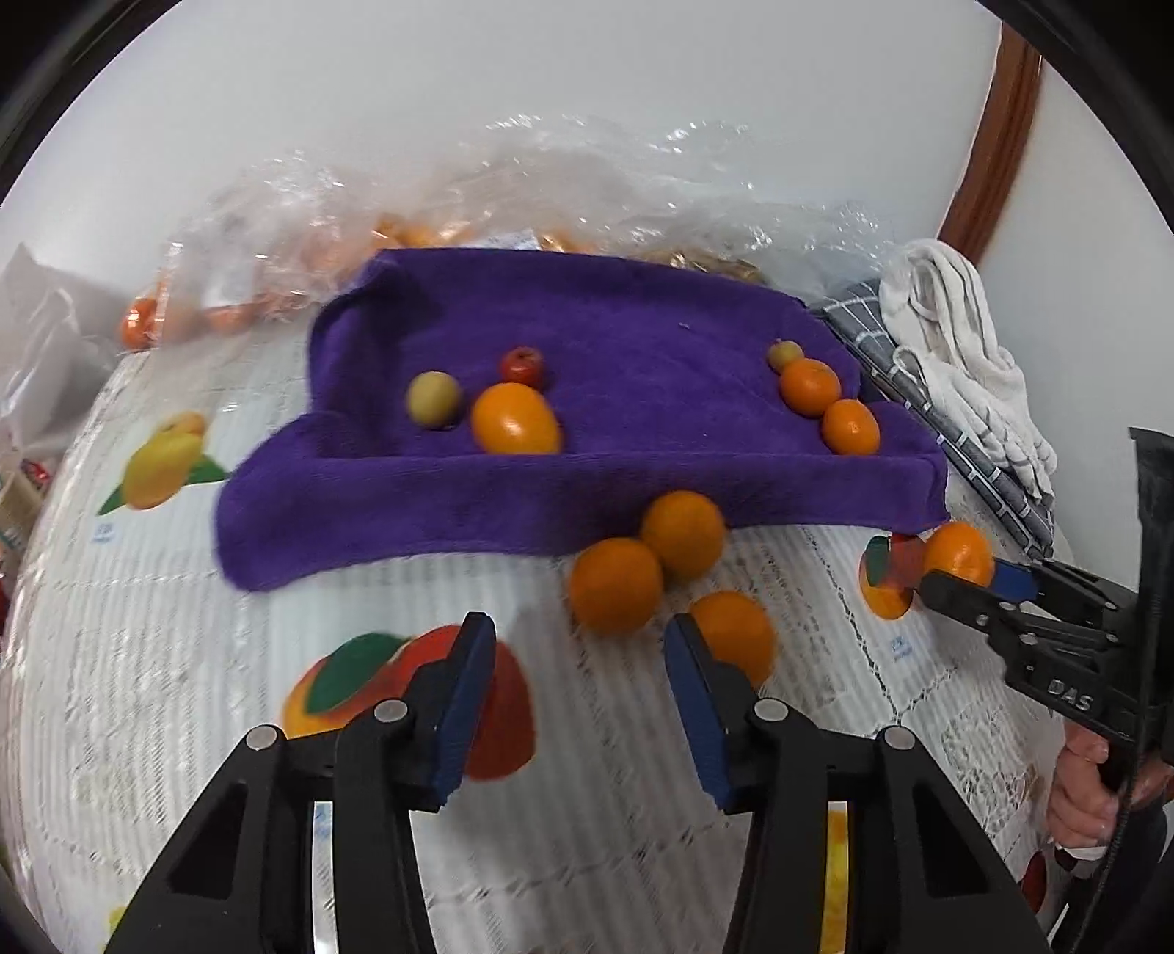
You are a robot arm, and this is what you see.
Input: To grasp the smooth orange fruit at pixel (617, 581), what opening width is needed? Measure in cm. Format: JSON
Output: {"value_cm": 3.2}
Input: distance camera the purple cloth
Measure in cm. Format: JSON
Output: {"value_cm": 24.2}
Input: Compare the depth of the smooth orange fruit at pixel (617, 581) and the medium orange at pixel (808, 385). Which is farther? Format: JSON
Output: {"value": "medium orange"}
